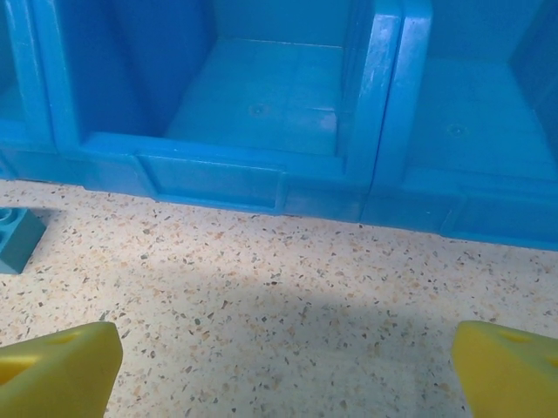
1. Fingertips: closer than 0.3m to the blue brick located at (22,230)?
Yes
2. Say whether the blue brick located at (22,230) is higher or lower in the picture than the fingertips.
Higher
